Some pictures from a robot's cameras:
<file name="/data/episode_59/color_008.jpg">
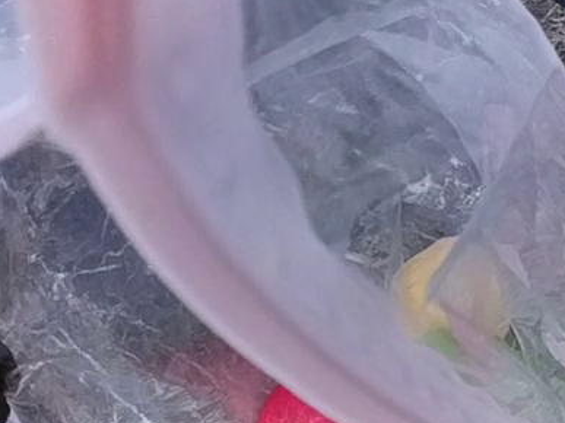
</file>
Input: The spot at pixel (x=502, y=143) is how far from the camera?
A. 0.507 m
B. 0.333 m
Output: B. 0.333 m
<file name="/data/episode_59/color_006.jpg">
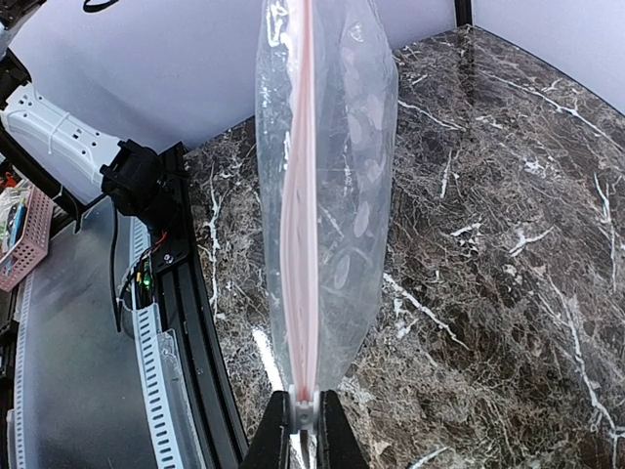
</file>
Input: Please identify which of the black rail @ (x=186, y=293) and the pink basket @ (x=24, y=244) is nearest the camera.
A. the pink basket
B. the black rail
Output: B. the black rail
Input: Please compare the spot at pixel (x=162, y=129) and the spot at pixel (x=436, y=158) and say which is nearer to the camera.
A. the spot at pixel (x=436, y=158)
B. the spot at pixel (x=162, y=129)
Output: A. the spot at pixel (x=436, y=158)
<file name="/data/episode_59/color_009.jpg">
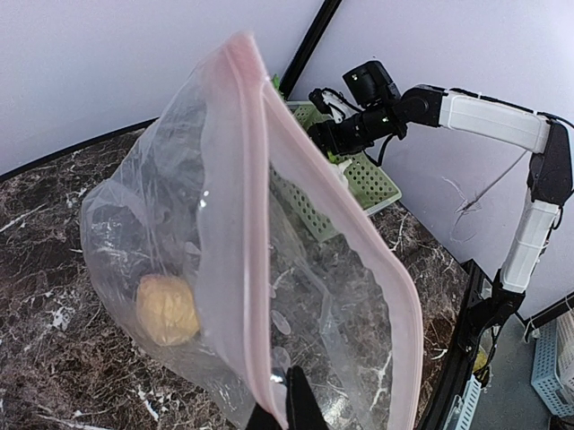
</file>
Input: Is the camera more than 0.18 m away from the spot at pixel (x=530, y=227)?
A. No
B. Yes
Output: B. Yes
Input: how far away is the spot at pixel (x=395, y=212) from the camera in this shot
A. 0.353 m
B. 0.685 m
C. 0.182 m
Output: B. 0.685 m
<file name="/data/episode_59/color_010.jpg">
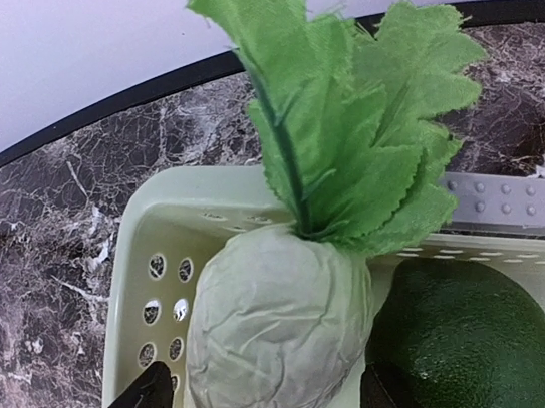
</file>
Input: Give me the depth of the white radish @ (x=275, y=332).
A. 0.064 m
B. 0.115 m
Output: A. 0.064 m
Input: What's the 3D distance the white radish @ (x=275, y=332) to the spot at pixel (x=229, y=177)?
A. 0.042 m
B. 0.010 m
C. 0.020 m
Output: A. 0.042 m
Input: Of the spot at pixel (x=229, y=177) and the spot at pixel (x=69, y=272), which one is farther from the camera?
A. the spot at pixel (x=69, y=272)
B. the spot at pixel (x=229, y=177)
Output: A. the spot at pixel (x=69, y=272)
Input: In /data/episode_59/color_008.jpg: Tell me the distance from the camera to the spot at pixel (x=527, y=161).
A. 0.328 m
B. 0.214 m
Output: A. 0.328 m
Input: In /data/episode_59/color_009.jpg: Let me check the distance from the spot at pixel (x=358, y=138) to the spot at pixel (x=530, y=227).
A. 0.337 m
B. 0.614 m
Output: A. 0.337 m
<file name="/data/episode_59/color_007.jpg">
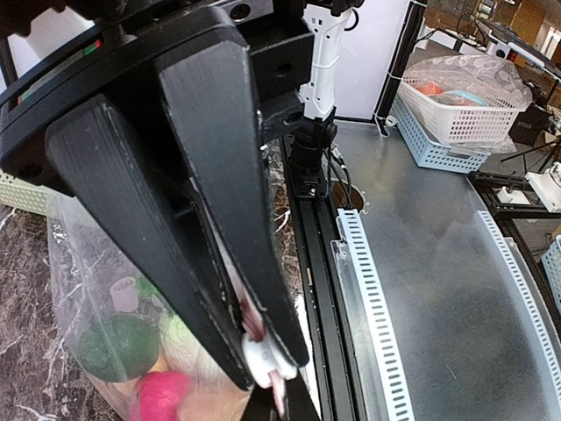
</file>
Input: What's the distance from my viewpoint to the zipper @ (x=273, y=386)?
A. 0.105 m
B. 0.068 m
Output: B. 0.068 m
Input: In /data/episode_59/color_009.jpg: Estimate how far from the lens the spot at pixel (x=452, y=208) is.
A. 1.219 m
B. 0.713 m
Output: B. 0.713 m
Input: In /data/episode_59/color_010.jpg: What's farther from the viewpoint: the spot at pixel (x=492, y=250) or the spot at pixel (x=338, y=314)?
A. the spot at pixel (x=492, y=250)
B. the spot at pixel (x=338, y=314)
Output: A. the spot at pixel (x=492, y=250)
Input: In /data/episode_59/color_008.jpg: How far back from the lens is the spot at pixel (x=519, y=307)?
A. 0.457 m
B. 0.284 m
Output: B. 0.284 m
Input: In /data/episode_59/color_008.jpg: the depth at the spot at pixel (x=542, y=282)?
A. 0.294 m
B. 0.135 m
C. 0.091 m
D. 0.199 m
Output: A. 0.294 m
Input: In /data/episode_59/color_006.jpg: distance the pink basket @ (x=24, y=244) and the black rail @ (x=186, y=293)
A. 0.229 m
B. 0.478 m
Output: B. 0.478 m
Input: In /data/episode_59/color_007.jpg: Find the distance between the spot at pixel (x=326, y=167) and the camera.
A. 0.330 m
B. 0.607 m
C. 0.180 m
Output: B. 0.607 m
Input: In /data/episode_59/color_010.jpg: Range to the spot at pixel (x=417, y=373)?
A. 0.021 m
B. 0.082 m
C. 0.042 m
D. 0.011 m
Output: B. 0.082 m
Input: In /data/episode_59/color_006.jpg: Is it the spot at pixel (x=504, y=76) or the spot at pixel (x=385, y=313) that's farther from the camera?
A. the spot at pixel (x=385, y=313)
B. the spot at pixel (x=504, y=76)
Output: B. the spot at pixel (x=504, y=76)
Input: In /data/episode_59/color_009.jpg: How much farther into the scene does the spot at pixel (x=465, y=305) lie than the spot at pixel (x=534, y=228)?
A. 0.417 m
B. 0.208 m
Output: B. 0.208 m
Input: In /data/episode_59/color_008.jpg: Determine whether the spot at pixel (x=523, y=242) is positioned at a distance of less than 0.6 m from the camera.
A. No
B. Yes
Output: B. Yes
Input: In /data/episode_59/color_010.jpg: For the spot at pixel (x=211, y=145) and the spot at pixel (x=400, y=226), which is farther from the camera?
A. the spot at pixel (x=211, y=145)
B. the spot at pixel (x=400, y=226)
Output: A. the spot at pixel (x=211, y=145)
